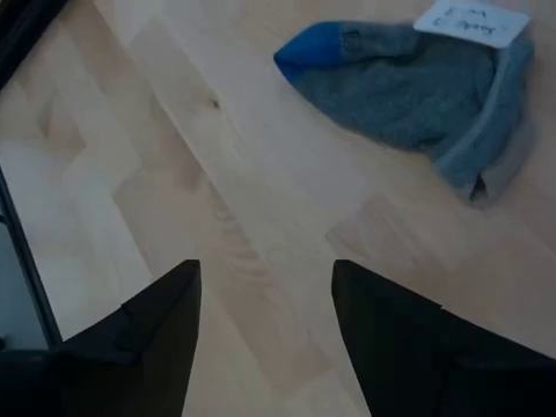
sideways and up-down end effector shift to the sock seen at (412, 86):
96 millimeters right and 47 millimeters up
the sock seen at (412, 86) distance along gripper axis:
134 millimeters
